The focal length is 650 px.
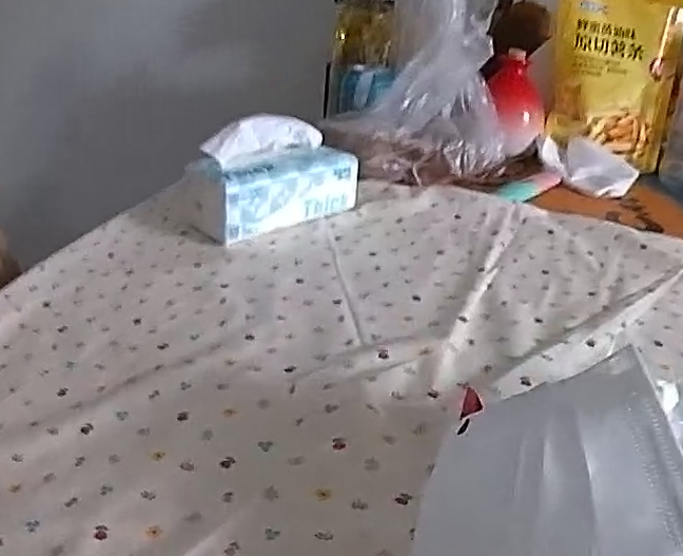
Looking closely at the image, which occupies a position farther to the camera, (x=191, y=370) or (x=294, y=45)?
(x=294, y=45)

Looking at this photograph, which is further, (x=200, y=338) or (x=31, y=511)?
(x=200, y=338)

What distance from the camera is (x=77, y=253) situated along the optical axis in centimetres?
53.3

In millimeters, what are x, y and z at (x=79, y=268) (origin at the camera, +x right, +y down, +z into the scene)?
(-219, -17, 510)

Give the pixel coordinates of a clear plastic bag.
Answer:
(569, 476)

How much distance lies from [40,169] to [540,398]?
1507 mm

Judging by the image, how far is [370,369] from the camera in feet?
1.215

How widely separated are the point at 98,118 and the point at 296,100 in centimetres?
48.9

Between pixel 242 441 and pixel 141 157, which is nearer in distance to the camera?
pixel 242 441

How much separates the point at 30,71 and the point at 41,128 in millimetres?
144

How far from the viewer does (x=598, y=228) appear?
58.8cm

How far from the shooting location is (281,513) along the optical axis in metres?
0.274

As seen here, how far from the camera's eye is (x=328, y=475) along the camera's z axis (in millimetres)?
295

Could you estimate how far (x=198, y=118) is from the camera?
1.271 meters

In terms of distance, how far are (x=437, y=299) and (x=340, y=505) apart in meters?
0.212

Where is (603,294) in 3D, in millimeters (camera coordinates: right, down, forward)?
(202, 10, 477)

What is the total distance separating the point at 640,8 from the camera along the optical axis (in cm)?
74.6

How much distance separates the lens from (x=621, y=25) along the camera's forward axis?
0.757m
